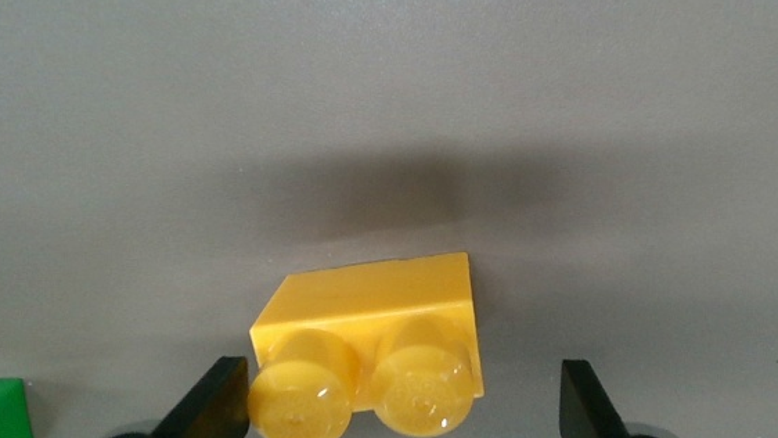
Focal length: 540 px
Please state the horizontal and vertical adjustment that aligns the gripper's axis with the block at 375,337.
Left 0.7 centimeters, up 1.9 centimeters.
How far away is the green brick at 18,437 from the hand's fingertips?
14.5 centimeters.
Checking: how far is the block at 375,337 from my camera right now?
14.3 centimeters.
